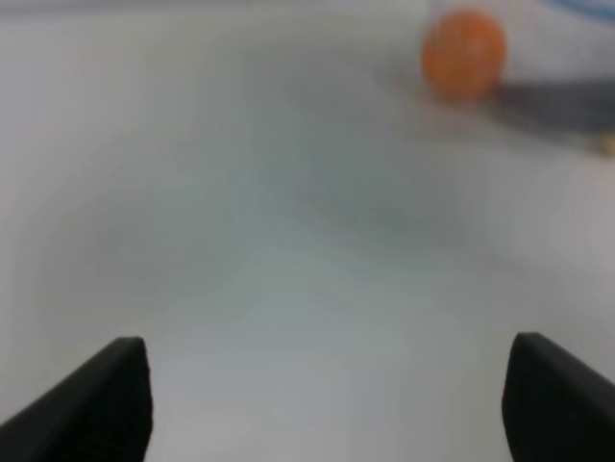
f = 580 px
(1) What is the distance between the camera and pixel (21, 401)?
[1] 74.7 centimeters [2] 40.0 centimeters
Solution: [2] 40.0 centimeters
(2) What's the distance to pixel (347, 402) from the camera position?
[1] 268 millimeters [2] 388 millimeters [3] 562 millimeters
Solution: [2] 388 millimeters
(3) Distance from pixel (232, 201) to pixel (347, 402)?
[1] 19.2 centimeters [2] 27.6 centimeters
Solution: [1] 19.2 centimeters
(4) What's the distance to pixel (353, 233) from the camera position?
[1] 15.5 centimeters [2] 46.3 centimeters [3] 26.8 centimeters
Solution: [2] 46.3 centimeters
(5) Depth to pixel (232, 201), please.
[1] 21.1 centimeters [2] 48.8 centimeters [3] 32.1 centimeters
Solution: [2] 48.8 centimeters
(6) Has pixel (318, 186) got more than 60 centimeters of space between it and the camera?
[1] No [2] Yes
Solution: [1] No
